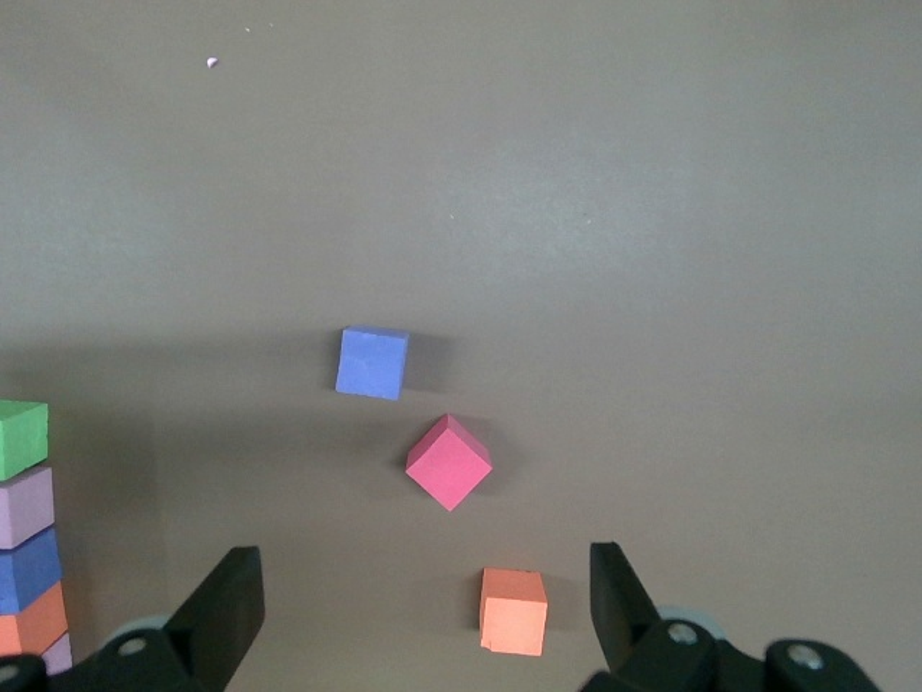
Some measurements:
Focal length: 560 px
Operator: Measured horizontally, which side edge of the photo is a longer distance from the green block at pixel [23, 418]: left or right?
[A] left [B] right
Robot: B
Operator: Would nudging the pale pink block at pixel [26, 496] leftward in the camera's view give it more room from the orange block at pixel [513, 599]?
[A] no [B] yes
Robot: B
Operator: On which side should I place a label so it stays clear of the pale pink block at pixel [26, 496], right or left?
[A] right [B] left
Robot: A
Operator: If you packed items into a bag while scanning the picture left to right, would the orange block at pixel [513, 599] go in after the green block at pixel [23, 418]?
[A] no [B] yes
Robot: B
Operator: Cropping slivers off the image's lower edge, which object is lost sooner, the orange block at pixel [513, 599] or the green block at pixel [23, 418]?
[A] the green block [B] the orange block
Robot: B
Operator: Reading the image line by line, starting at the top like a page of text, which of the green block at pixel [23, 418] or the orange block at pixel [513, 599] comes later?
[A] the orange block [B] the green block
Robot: A
